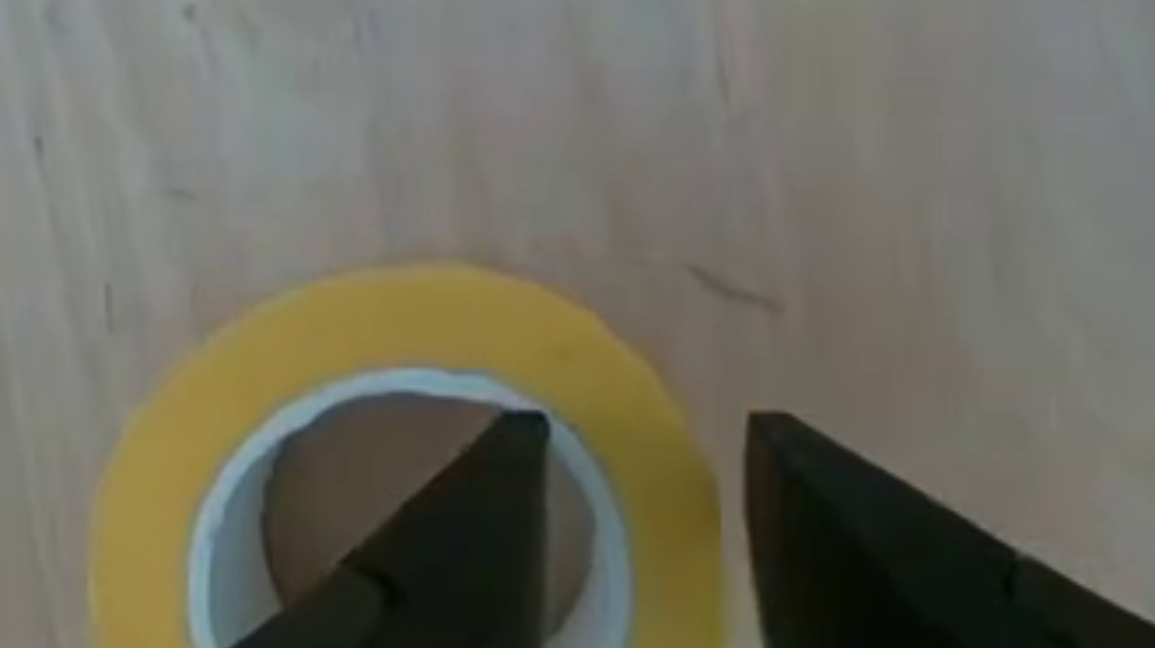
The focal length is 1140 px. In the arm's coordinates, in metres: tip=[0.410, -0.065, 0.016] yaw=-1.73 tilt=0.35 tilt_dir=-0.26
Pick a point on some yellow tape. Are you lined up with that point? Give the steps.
Yellow tape: pixel (449, 316)
Going straight down, the gripper lands at: (637, 449)
Offset right in the picture: about -0.018 m
Offset up in the picture: about 0.013 m
Picture right, in the arm's axes = (cos(yaw), sin(yaw)) = (cos(-1.73), sin(-1.73)) = (-0.159, -0.987)
Picture up, in the arm's axes = (-sin(yaw), cos(yaw)) = (0.987, -0.159)
Move = offset right * picture right + offset up * picture up = -0.018 * (-0.159, -0.987) + 0.013 * (0.987, -0.159) = (0.016, 0.016) m
New position = tip + move = (0.410, -0.065) + (0.016, 0.016) = (0.426, -0.049) m
Distance to move = sqrt(0.016^2 + 0.016^2) = 0.023 m
Lined up (within 0.02 m)? 0.023 >= 0.02, so no
